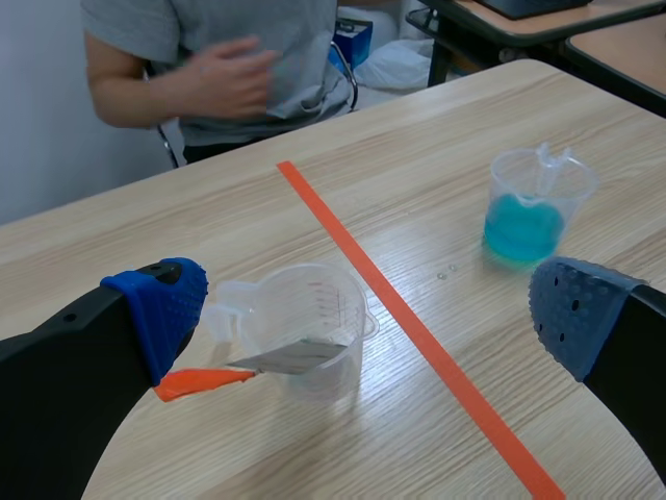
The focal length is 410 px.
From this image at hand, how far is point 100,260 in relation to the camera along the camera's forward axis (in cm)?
44.3

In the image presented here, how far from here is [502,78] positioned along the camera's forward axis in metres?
0.695

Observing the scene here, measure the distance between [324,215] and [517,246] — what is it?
0.213m

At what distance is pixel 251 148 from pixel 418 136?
0.783 ft

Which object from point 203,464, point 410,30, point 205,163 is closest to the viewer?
point 203,464

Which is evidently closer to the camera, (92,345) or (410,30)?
(92,345)

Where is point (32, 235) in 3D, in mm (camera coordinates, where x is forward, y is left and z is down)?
(470, 353, -26)

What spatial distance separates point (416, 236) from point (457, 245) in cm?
4.5

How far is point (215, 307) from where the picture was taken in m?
0.302

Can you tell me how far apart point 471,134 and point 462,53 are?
683 millimetres

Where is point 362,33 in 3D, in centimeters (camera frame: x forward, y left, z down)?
(212.3, -13.9, -117.6)

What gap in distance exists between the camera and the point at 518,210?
1.246ft

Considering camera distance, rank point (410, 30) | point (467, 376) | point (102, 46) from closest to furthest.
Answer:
1. point (467, 376)
2. point (102, 46)
3. point (410, 30)

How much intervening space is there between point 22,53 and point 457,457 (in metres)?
0.887

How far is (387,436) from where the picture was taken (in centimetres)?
31.8

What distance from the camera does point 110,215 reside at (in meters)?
0.492

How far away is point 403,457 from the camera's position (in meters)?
0.307

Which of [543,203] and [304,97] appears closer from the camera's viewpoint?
[543,203]

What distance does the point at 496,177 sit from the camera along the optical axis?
0.383 metres

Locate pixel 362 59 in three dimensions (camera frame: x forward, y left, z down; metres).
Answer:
(2.231, -0.146, -1.090)

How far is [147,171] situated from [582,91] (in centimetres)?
96.5

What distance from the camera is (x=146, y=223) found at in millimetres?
481

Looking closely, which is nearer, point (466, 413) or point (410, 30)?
point (466, 413)
